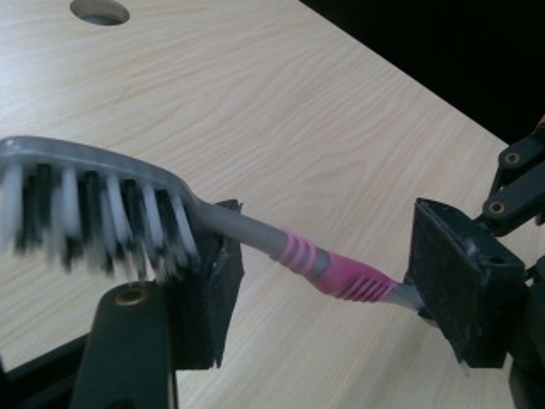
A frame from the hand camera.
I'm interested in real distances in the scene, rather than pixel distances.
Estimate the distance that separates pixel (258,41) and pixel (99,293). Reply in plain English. As the crow flies, pixel (258,41) to pixel (99,293) is 0.309 m.
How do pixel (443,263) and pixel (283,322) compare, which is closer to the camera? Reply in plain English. Of pixel (443,263) and pixel (283,322), nearest the camera position is pixel (443,263).
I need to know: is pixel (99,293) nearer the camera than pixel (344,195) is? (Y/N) Y
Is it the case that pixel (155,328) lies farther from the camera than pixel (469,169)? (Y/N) N
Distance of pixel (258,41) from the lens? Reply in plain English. The range from the camera to pixel (258,41) is 0.400 m.
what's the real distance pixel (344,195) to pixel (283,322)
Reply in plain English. The direct distance between pixel (344,195) and pixel (283,322) works out to 0.121 m.
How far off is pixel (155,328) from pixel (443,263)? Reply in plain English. The distance from pixel (443,263) to pixel (155,328) is 0.064 m.
